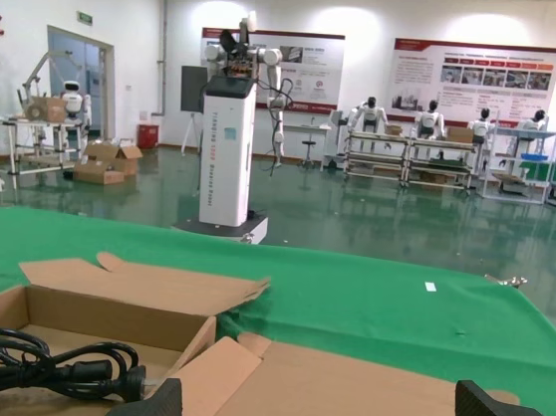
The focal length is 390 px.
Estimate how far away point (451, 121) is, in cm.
634.7
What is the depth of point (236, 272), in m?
0.707
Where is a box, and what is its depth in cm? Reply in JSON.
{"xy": [458, 134], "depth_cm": 603.6}
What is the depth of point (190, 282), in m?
0.622
